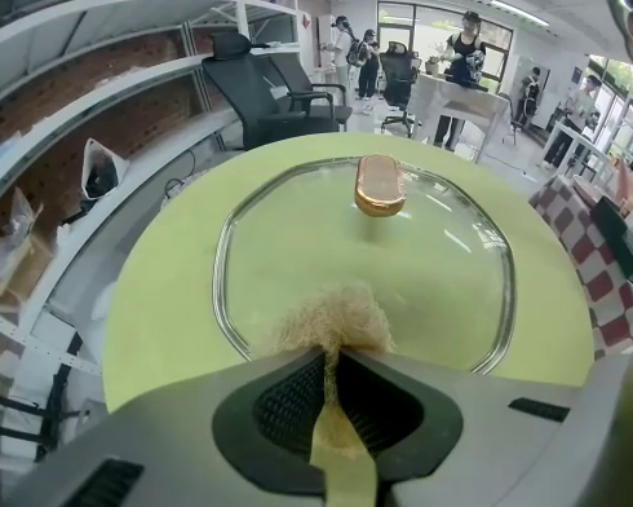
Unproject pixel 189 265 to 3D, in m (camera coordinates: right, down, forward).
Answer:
(-0.140, 0.013, 0.196)

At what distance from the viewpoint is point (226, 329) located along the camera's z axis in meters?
0.144

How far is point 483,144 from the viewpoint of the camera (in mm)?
1256

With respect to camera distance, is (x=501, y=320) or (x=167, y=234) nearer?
(x=501, y=320)

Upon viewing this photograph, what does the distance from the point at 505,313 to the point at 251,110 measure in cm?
141.3

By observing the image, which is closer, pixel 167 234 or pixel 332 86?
pixel 167 234

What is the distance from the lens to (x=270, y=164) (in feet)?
1.029

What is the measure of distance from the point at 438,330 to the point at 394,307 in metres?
0.042

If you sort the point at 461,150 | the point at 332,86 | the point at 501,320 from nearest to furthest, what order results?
the point at 501,320 < the point at 332,86 < the point at 461,150

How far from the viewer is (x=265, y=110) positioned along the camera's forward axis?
1.133 meters

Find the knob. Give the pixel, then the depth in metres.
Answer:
(379, 183), 0.134 metres

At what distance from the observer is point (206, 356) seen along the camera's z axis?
137mm

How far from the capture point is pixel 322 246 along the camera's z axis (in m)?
0.197

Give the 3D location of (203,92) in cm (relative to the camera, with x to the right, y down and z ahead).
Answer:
(-109.1, -151.5, 140.5)

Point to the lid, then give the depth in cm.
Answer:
(366, 263), 18.0 cm

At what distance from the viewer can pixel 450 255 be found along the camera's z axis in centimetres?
17.6

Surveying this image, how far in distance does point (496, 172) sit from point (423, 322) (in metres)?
2.771

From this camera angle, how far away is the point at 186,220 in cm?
24.4

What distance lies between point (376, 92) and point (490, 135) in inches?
156.64
